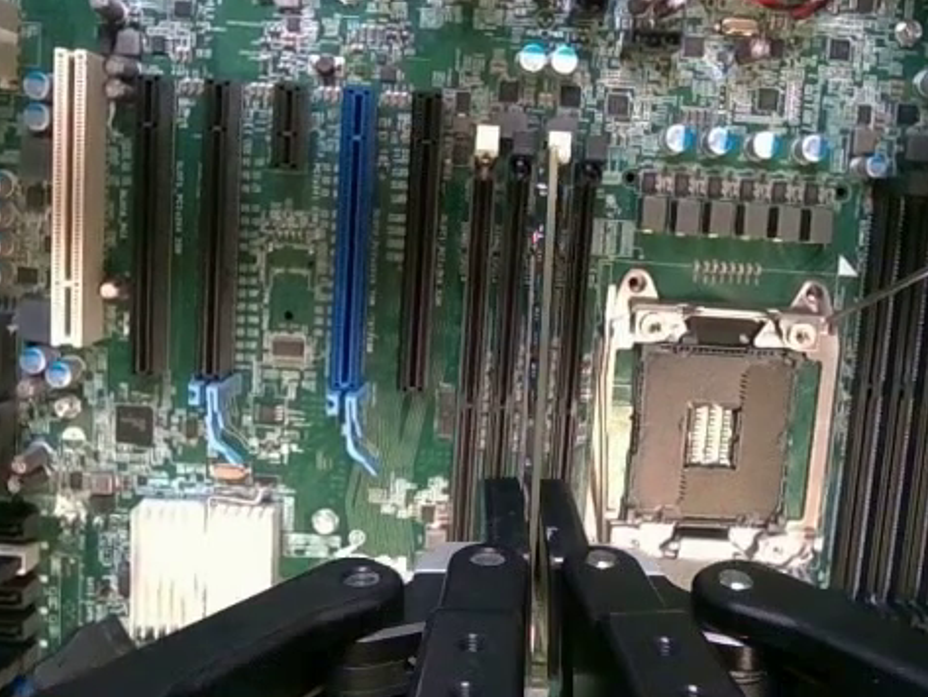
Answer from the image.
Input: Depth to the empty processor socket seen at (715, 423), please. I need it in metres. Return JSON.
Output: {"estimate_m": 0.244}
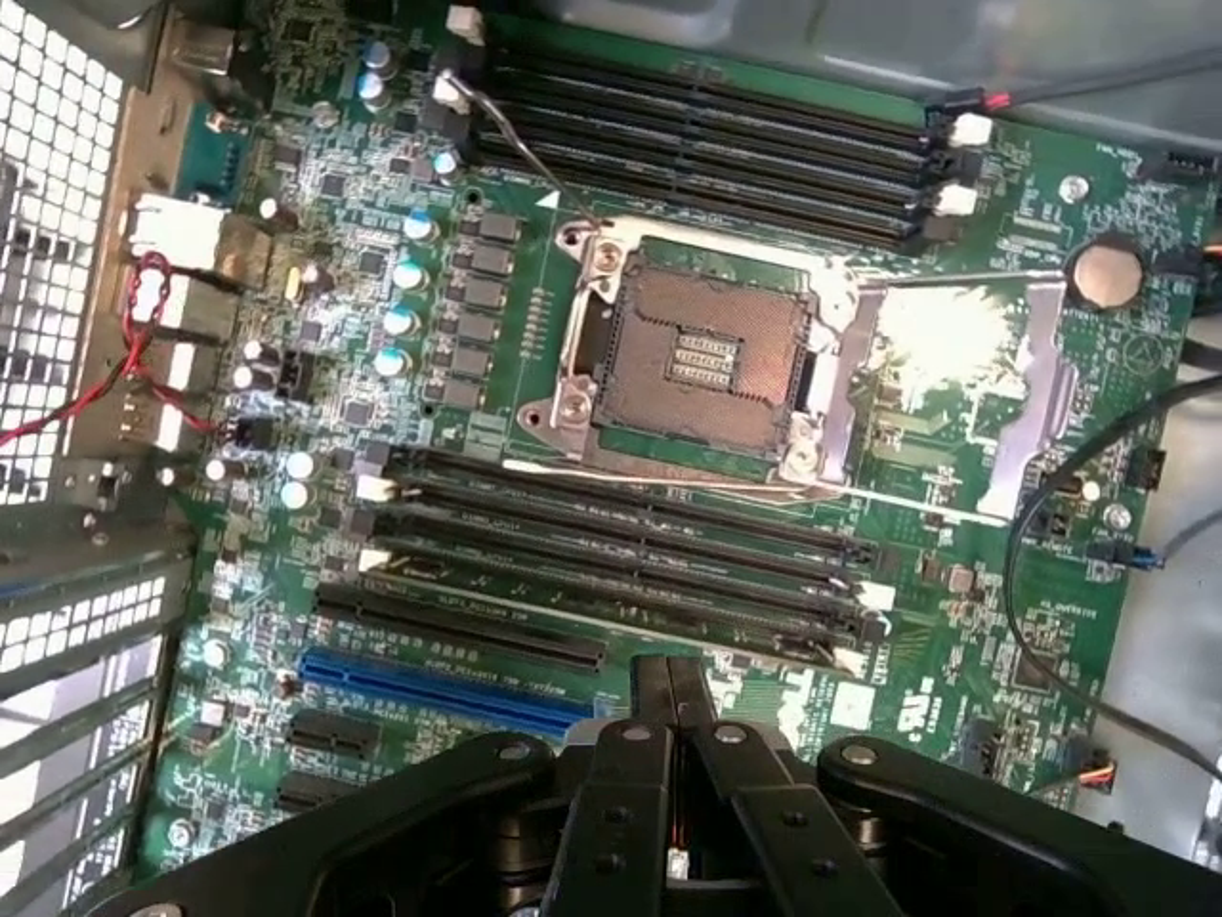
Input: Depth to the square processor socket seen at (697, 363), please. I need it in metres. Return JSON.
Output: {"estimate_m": 0.228}
